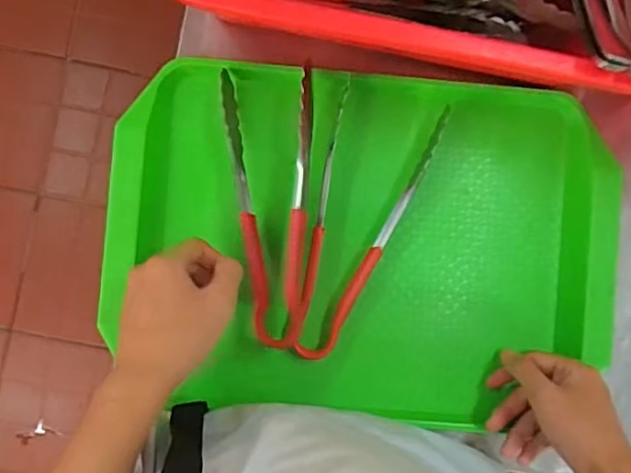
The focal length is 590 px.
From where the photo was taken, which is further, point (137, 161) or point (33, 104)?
point (33, 104)

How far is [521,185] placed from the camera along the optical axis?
0.527m

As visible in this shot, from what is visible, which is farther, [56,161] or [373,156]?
[56,161]

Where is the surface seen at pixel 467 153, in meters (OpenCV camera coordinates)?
(0.130, -0.071, 0.523)

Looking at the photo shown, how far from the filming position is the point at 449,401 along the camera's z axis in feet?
1.685

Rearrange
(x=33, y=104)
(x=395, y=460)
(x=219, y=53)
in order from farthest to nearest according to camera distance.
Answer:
(x=33, y=104) → (x=219, y=53) → (x=395, y=460)

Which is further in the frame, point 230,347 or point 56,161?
point 56,161

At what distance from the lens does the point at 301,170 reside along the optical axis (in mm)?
476

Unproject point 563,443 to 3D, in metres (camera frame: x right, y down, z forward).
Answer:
(0.182, 0.153, 0.441)

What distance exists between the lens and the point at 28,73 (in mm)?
1240

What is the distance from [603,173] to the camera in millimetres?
509

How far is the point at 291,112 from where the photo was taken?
1.602ft

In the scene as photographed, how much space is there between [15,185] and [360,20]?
1.035 m

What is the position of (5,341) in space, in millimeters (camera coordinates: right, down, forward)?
(-659, 222, 1215)

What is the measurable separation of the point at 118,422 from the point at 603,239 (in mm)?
409

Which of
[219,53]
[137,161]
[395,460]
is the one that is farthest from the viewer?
[219,53]

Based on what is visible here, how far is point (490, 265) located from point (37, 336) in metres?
1.069

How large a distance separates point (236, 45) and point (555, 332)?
378 mm

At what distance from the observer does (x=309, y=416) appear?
16.42 inches

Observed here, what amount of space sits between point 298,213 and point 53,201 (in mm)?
971

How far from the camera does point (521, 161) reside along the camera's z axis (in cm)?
52.4

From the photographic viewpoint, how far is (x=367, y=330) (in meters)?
0.516
